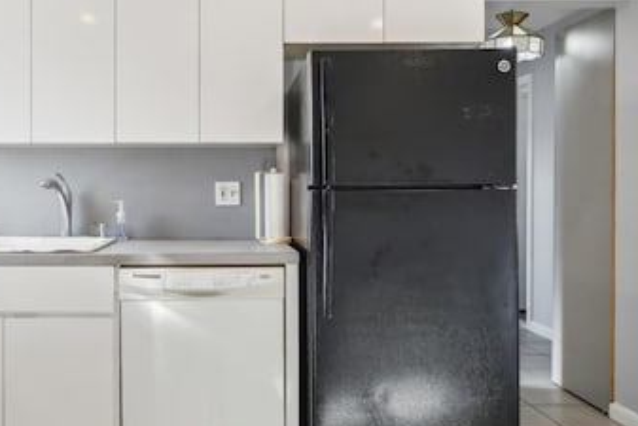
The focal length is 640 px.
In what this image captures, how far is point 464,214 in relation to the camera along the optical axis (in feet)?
7.48

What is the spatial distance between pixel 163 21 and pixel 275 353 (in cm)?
136

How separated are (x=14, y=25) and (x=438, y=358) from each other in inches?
80.0

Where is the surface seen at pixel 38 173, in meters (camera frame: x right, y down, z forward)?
(-1.27, -0.18, 2.77)

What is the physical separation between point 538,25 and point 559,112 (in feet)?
1.77

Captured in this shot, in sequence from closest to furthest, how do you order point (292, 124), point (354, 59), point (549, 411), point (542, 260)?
point (354, 59)
point (292, 124)
point (549, 411)
point (542, 260)

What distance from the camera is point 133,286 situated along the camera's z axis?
2243 mm

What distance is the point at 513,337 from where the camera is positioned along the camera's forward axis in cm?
234

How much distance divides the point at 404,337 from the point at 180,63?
1.34 metres

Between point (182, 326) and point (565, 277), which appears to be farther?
point (565, 277)

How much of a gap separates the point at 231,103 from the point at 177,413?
47.5 inches

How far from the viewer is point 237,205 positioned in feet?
9.57

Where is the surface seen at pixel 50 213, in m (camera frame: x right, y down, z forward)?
(-1.22, 0.00, 2.78)

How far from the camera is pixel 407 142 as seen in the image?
2.23 m

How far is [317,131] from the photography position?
2199 mm

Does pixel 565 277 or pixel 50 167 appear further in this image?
pixel 565 277

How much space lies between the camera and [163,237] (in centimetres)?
285

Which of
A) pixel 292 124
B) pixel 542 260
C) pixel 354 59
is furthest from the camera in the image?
pixel 542 260

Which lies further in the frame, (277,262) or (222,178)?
(222,178)

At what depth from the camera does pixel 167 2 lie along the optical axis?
250 centimetres

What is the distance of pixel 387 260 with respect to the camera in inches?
88.6

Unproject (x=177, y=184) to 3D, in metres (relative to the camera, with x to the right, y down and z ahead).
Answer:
(-0.65, -0.13, 2.87)

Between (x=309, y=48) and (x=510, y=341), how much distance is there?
1359 mm
